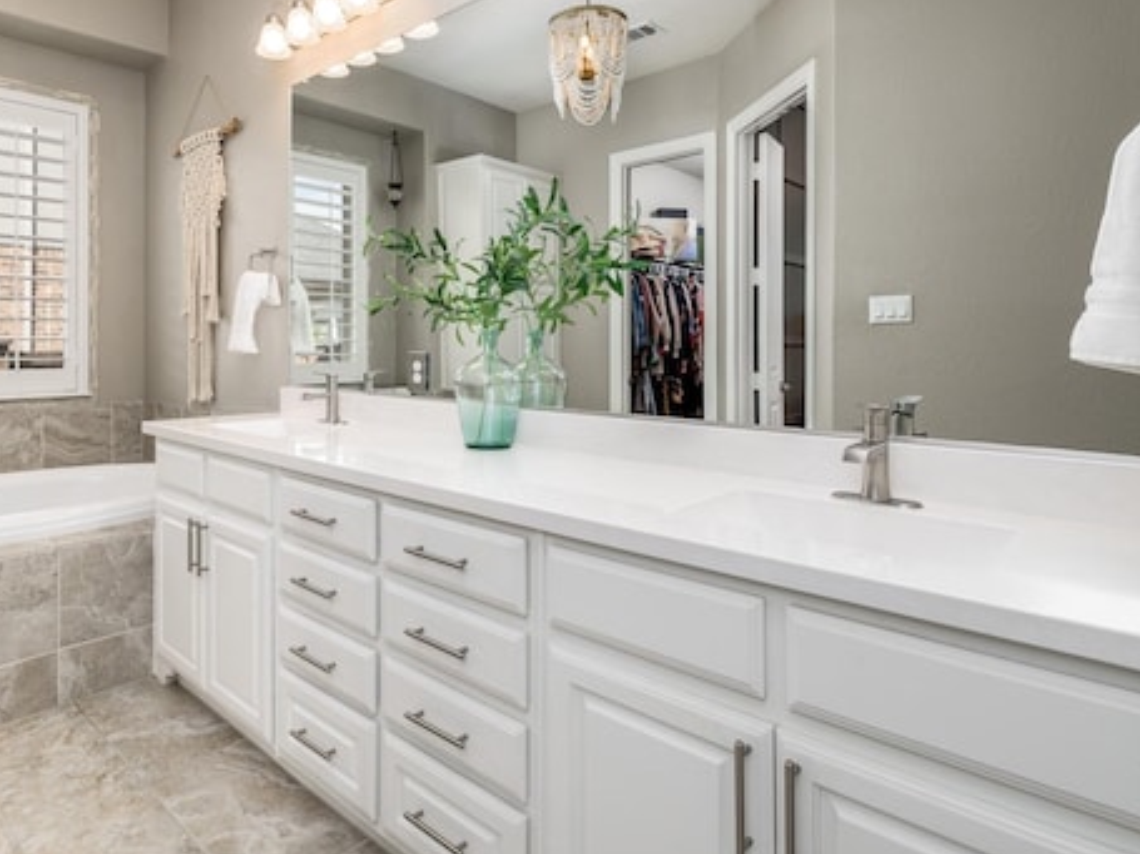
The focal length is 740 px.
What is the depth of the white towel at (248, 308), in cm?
291.2
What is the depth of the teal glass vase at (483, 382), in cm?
188.2
